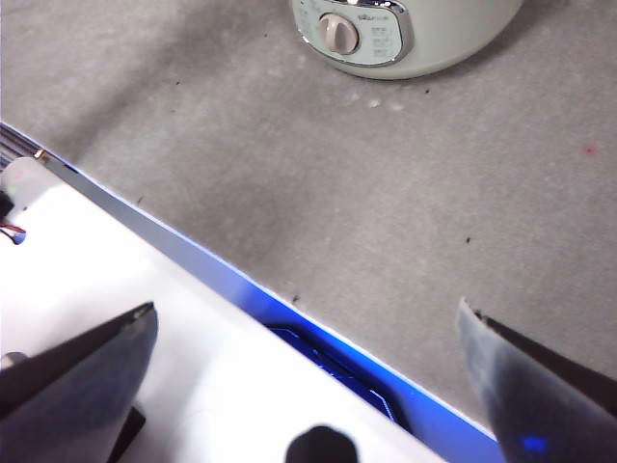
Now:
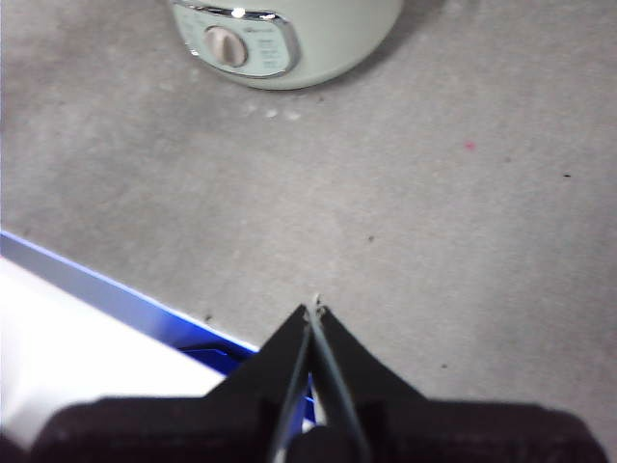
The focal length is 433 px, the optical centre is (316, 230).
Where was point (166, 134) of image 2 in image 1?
[270, 118]
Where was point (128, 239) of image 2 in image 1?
[228, 216]
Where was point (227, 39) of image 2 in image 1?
[340, 26]
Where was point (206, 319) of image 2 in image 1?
[293, 300]
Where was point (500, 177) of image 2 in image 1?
out of view
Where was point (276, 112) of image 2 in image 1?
[379, 102]
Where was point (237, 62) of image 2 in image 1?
[347, 49]
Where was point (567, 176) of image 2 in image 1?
out of view
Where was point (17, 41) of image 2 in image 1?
[141, 22]
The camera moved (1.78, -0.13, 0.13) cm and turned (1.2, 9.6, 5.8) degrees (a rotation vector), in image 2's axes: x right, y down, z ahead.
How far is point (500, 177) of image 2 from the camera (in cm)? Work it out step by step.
In image 1: out of view, so can't triangulate
Estimated depth ~ 40.1 cm
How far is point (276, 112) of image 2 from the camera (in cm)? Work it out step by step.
In image 1: (379, 102)
Lens distortion: small
Corrected for the turn = (379, 102) rotated by (-1.2, -9.6, -5.8) degrees = (293, 111)
Parallax in x = 293 - 276 = 17 px
Pixels from centre = 293 - 316 = -23 px
Depth = (focal length * move right - pixels from centre * move ahead) / parallax = (433 * 1.78 - (-23) * 0.13) / 17 = (770.74 - (-2.99)) / 17 = 773.73 / 17 = 45.5 cm
